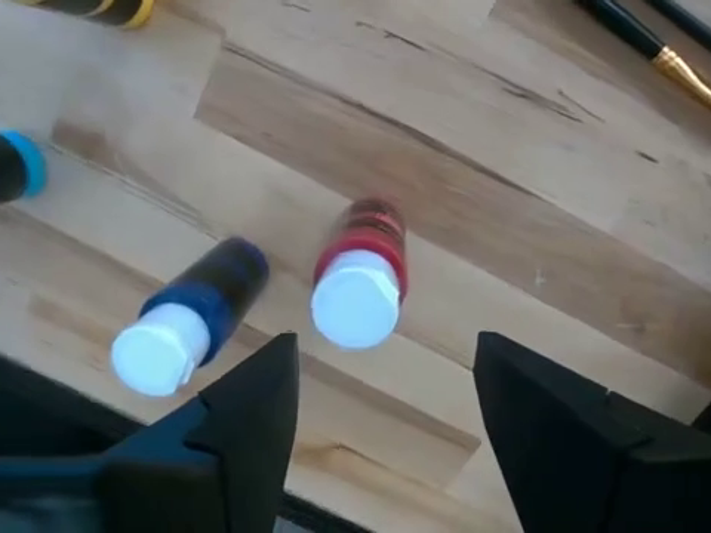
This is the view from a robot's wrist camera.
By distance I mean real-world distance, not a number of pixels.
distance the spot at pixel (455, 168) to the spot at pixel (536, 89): 4.9 cm
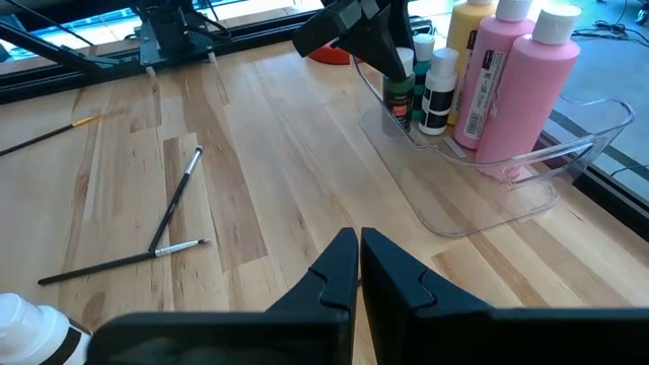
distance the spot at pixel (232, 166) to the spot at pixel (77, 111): 31.4 cm
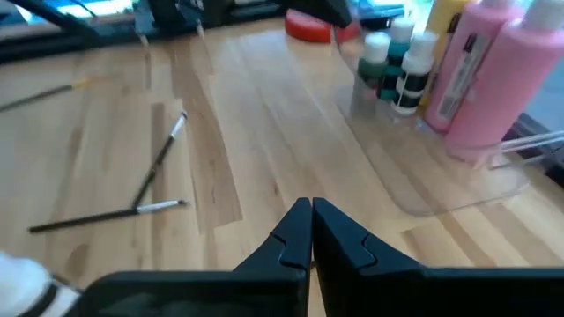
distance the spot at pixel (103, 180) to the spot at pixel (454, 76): 40.9 cm
